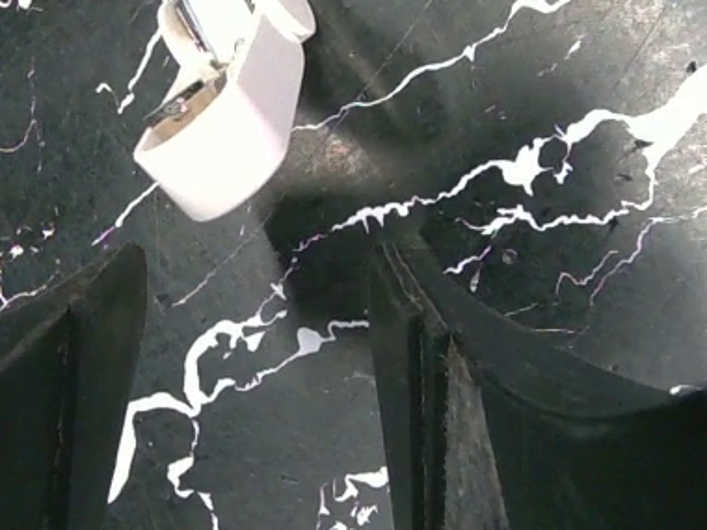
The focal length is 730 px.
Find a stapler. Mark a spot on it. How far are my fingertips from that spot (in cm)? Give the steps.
Where the fingertips would meet: pixel (257, 256), depth ≈ 14.9 cm
Stapler: pixel (252, 23), depth ≈ 14.5 cm
Ahead = object depth - fingertip depth = 14.5 - 14.9 = -0.4 cm
Right of the fingertips ≈ -0.1 cm
Down from the fingertips ≈ -4.7 cm
Distance = √(ahead² + right² + down²) = √((-0.4)² + (-0.1)² + (-4.7)²) = 4.7 cm
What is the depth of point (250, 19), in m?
0.147
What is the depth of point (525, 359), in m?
0.084
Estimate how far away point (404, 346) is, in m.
0.114
